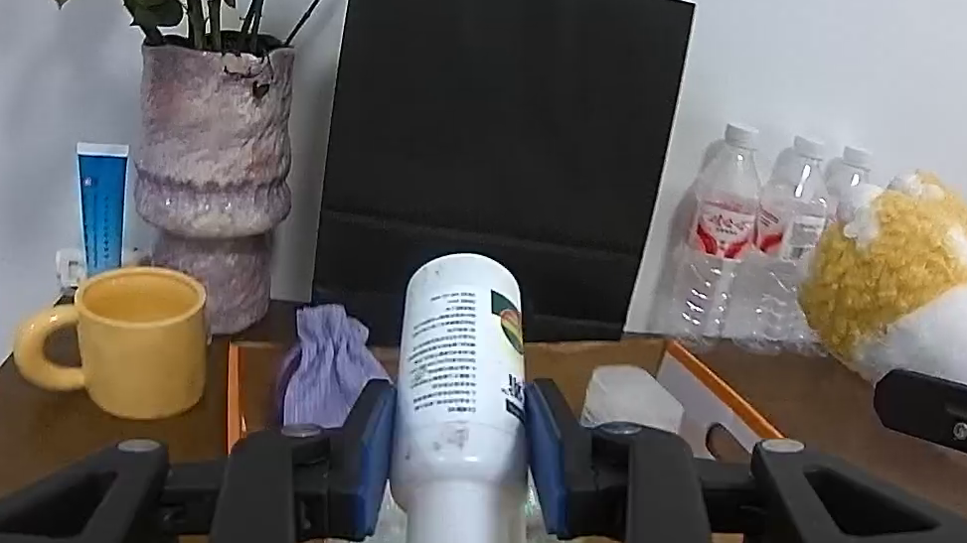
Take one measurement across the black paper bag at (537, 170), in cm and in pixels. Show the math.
Real size ≈ 25.1 cm
Edges: (330, 134), (657, 191)
Size in pixels = √((657 − 330)² + (191 − 134)²) = 332 px
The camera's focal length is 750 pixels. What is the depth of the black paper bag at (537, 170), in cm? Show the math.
Depth = focal length × real size / size in pixels = 750 × 25.1 / 332 = 56.7 cm
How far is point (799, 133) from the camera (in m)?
0.69
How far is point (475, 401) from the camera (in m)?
0.14
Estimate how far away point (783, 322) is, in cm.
72.6
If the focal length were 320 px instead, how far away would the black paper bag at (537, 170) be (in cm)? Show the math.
Depth = focal length × real size / size in pixels = 320 × 25.1 / 332 = 24.2 cm
